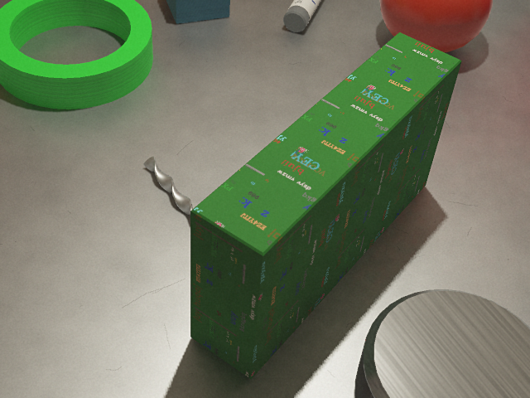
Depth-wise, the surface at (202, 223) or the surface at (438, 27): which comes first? The surface at (202, 223).
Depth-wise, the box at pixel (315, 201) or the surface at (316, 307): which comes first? The box at pixel (315, 201).
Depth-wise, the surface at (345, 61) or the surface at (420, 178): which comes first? The surface at (420, 178).
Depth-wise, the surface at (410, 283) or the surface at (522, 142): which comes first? The surface at (410, 283).
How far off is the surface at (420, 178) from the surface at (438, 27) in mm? 123 mm.
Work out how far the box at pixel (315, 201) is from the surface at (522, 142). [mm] 226 mm.
